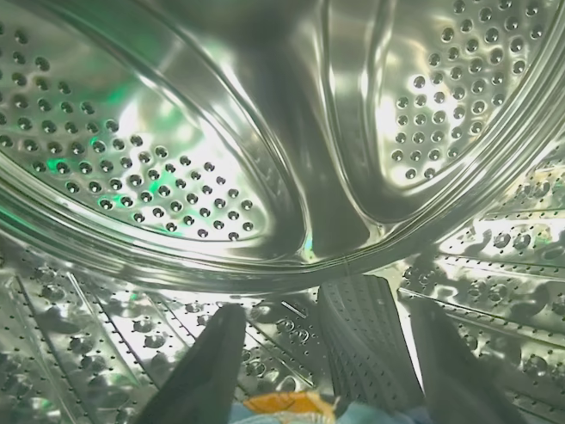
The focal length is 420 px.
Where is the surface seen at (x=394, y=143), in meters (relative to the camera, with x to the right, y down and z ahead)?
(0.086, -0.054, 0.325)

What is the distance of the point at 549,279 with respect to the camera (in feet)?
0.847

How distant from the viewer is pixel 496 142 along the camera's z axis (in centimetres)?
32.2

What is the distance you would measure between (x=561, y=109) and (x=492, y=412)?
30.3cm

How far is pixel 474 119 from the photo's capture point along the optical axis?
316 millimetres

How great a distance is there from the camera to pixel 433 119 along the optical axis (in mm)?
318

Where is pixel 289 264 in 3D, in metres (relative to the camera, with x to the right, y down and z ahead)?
(0.006, 0.048, 0.386)

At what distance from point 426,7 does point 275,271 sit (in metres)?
0.239

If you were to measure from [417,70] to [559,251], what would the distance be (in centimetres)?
15.8

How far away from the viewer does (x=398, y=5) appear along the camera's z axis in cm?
26.3

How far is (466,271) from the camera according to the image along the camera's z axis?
0.320 metres

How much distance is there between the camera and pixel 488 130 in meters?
0.319

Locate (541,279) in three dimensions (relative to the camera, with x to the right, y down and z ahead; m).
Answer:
(0.173, 0.045, 0.263)

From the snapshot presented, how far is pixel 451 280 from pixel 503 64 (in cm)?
16.9

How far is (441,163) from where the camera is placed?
33.6 cm

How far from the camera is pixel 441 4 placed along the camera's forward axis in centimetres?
27.0

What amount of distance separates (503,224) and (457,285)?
0.195 feet
